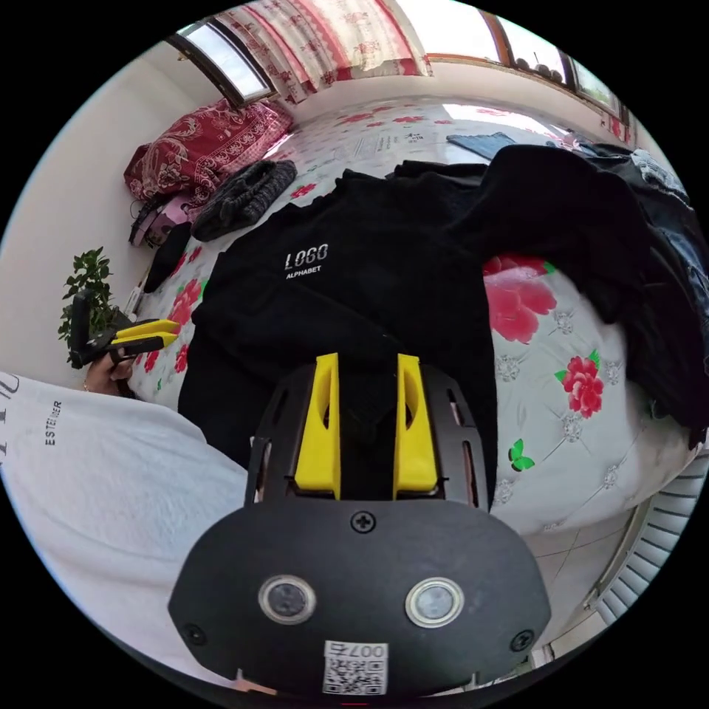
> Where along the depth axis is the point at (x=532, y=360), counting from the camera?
231 mm
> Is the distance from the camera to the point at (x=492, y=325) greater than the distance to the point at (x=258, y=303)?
Nope
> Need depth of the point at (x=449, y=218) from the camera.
298 mm
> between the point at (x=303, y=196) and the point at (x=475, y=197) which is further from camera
The point at (x=303, y=196)
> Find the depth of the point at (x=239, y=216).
533 mm
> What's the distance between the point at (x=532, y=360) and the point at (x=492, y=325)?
79 mm
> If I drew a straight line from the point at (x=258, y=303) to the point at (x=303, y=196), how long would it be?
423 mm
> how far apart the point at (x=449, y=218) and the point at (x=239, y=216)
649 mm
